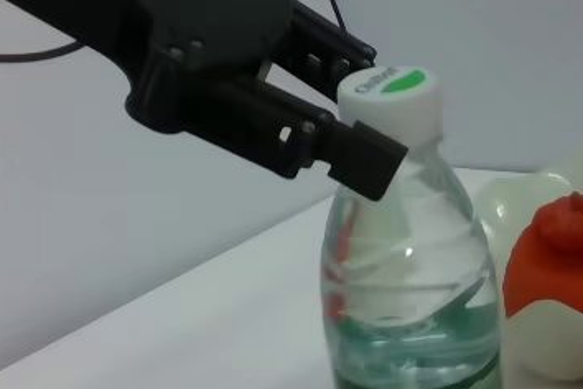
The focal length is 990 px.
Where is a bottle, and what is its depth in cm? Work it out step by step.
Position in the image: (415, 384)
Opposite edges: (325, 326), (497, 312)
Apparent span = √((497 − 325)² + (326 − 312)²) = 173 px
Physical span ≈ 6.0 cm
Distance from the camera = focal length × physical span ÷ apparent span = 990 × 6.0 ÷ 173 = 34.3 cm
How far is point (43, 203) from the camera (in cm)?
80.6
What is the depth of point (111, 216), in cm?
83.0
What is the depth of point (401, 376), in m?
0.336
